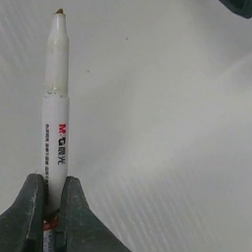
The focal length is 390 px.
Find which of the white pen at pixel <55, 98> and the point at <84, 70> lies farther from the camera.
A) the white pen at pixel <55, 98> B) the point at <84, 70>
B) the point at <84, 70>
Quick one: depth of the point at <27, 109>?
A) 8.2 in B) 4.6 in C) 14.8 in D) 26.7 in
A) 8.2 in
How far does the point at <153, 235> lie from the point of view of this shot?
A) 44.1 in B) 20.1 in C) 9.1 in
C) 9.1 in
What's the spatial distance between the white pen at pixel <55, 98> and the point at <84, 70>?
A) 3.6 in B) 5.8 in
A) 3.6 in
